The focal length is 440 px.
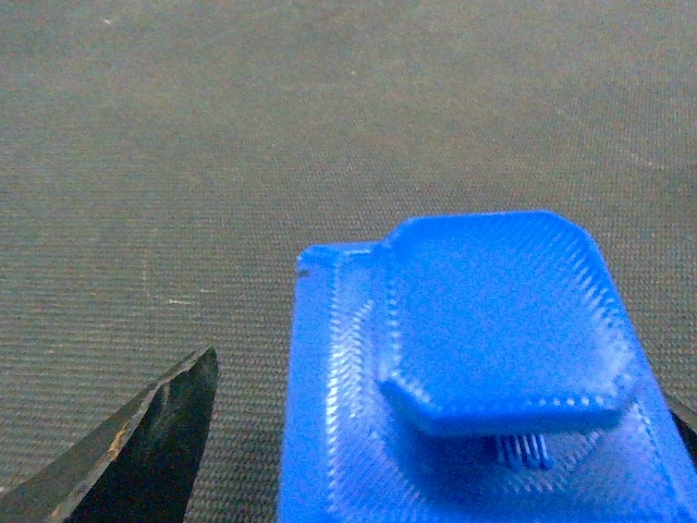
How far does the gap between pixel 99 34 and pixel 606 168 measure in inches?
12.22

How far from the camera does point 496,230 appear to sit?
68mm

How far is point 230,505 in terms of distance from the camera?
0.112 metres

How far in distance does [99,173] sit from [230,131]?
0.061 m

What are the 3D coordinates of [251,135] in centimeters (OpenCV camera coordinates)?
(-5.1, -6.5, 20.9)

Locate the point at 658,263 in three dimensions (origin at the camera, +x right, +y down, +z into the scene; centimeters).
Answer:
(10.3, -0.3, 15.1)

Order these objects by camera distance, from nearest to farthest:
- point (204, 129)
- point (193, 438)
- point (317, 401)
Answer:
point (317, 401), point (193, 438), point (204, 129)

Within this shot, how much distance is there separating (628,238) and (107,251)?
0.195 meters

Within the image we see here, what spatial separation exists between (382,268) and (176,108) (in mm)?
208

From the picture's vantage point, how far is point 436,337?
56mm

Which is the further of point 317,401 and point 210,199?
point 210,199

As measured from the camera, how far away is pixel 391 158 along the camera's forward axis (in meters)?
0.193

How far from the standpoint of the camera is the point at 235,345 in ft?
0.465

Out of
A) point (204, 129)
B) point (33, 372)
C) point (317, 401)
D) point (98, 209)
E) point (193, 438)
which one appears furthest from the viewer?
point (204, 129)

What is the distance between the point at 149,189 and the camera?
190 mm

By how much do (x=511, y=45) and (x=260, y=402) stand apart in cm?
23.6

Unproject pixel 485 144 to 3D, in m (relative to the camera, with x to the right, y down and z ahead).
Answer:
(0.056, -0.057, 0.195)

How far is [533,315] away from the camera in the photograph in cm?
5.9

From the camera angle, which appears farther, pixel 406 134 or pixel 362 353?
pixel 406 134

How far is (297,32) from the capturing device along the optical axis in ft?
0.894

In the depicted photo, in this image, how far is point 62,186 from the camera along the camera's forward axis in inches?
7.63

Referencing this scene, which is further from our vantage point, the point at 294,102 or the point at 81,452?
the point at 294,102

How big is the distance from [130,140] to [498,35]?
0.212 m
